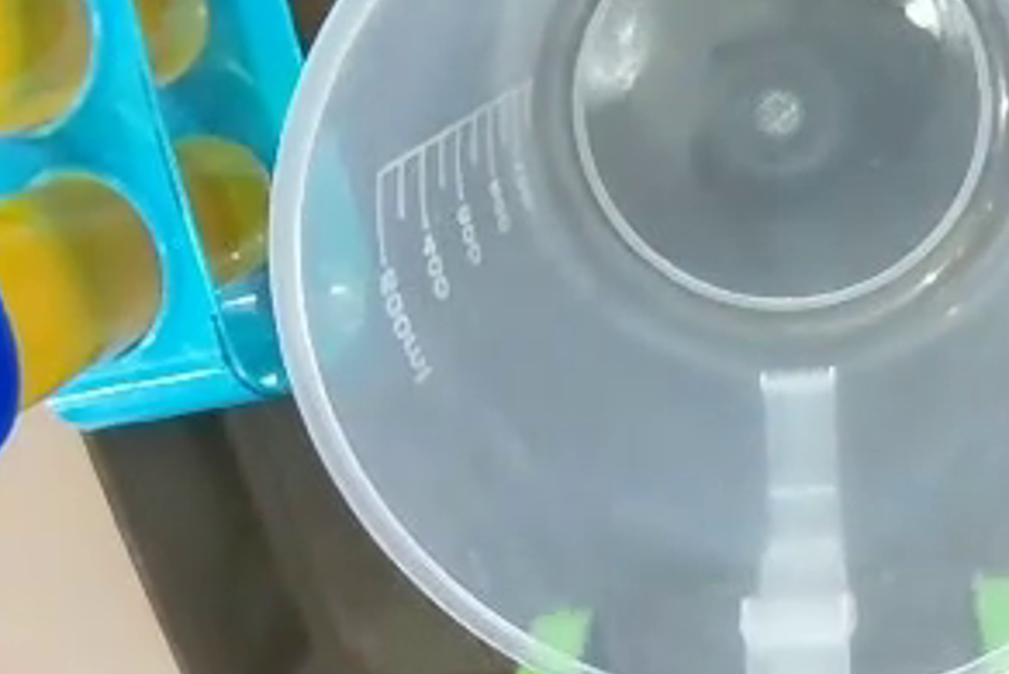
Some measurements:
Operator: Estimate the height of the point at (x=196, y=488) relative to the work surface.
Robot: Approximately 0.017m
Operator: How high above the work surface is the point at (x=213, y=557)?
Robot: Approximately 0.018m
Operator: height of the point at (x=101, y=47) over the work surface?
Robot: Approximately 0.060m
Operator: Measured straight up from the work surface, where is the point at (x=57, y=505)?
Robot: Approximately 0.000m
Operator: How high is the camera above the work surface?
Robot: Approximately 0.227m
